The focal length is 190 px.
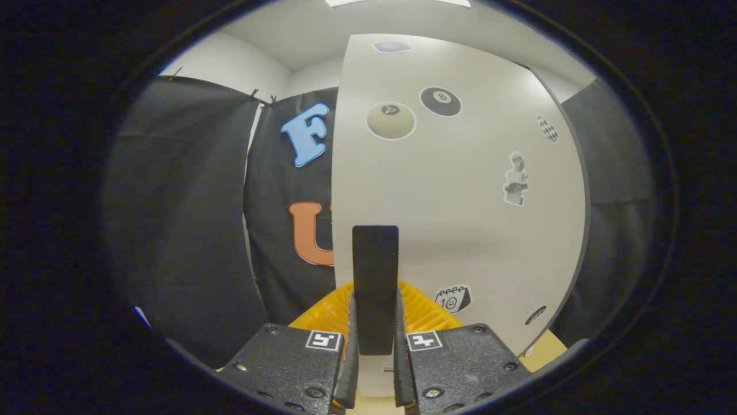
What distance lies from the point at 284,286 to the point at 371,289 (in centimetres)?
97.6

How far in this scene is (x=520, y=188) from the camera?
16.0 centimetres

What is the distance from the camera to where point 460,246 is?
0.549ft

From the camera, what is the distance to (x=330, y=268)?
79.5 cm

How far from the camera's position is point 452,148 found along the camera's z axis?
0.171 meters

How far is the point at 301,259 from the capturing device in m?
0.827

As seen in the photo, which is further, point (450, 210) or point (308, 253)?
point (308, 253)

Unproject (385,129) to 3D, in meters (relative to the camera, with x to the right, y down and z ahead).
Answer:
(0.012, -0.096, 0.176)

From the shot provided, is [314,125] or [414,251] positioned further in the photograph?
[314,125]

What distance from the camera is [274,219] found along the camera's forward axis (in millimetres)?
860

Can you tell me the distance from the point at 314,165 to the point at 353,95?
68.6 centimetres

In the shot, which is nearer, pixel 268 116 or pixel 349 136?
pixel 349 136

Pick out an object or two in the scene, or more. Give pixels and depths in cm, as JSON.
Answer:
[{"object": "shoe cabinet door", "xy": [460, 196], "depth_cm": 16.9}, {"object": "dark upright bar handle", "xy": [374, 276], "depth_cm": 12.5}]

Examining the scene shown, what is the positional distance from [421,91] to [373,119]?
78 millimetres

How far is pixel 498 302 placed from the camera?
16.0 cm

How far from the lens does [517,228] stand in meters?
0.160

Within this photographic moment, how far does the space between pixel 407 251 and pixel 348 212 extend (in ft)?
0.232

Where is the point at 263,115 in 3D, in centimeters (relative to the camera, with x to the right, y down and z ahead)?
(-72.7, -71.6, 90.4)
